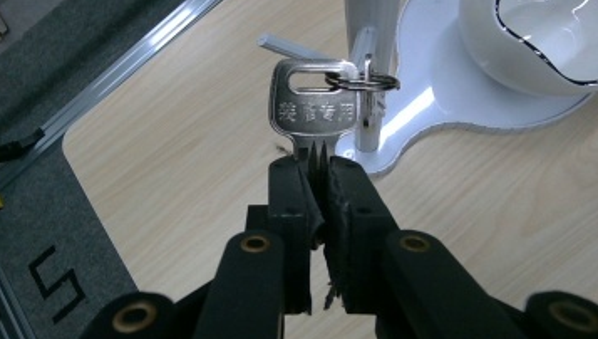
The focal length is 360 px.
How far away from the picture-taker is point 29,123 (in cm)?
139.3

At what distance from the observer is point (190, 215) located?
0.344 meters

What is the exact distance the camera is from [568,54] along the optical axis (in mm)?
297

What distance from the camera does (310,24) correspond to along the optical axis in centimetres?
36.4

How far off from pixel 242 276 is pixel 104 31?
1673 millimetres

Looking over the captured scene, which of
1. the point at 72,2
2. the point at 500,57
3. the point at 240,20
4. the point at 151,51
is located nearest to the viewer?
the point at 500,57

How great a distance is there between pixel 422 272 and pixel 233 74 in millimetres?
336

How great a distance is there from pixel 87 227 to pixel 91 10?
0.908 meters

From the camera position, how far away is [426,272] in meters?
0.064

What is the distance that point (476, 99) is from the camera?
30.3cm

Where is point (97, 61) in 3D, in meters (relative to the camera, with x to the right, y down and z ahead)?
(-0.802, -0.431, 1.399)

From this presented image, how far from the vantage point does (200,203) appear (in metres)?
0.344

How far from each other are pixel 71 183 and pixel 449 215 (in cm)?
134.5

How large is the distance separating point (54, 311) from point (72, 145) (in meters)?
1.076

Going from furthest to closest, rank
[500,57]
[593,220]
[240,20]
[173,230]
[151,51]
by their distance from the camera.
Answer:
[151,51]
[240,20]
[173,230]
[593,220]
[500,57]

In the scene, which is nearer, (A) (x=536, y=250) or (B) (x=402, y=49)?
(A) (x=536, y=250)

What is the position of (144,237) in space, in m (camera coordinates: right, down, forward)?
(-0.150, 0.066, 0.348)

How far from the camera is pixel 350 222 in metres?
0.081

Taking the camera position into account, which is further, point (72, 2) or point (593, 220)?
point (72, 2)

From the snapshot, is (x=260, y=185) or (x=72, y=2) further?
(x=72, y=2)

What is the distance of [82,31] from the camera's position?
144.5 centimetres

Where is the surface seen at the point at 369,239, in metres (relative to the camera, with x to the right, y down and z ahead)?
(0.015, 0.015, 0.079)

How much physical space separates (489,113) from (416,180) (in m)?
0.080
